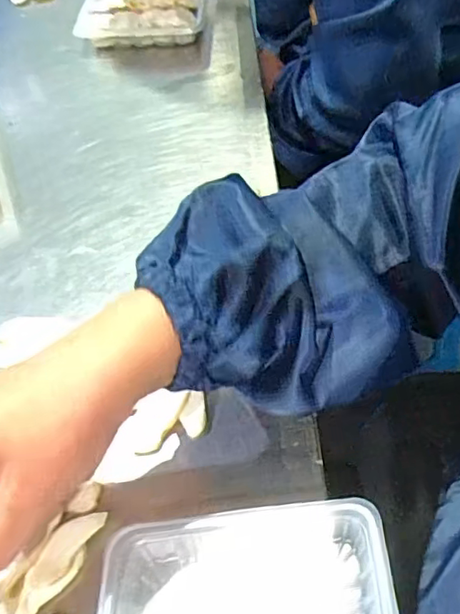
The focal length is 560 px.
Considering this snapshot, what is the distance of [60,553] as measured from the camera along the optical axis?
32.3cm

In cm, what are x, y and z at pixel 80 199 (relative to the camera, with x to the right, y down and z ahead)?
(-12.2, -9.1, 54.1)

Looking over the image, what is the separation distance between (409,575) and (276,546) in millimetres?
96

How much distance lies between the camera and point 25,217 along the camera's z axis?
53.2 centimetres

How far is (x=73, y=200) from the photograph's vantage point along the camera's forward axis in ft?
1.776

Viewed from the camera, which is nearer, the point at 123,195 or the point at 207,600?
the point at 207,600

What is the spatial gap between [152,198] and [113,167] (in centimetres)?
5.6

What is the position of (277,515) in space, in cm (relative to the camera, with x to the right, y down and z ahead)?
(2.9, 11.9, 30.6)

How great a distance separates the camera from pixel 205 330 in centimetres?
26.9

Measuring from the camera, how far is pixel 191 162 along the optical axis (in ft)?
1.858

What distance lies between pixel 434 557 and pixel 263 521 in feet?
0.357

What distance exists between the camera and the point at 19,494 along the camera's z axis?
0.250m

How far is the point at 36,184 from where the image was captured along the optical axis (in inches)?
22.12

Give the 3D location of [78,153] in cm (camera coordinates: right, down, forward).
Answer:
(-13.3, -14.1, 58.4)

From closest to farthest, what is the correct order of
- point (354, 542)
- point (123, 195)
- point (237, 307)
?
point (237, 307) < point (354, 542) < point (123, 195)

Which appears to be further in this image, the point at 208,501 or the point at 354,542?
the point at 208,501

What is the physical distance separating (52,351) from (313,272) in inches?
4.99

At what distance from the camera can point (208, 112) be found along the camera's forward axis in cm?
60.6

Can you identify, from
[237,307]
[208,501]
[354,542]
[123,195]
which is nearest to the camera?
[237,307]

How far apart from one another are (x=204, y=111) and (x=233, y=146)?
0.198 feet

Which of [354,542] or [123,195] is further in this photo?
[123,195]

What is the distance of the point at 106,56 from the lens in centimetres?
70.7

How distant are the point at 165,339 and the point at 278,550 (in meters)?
0.139
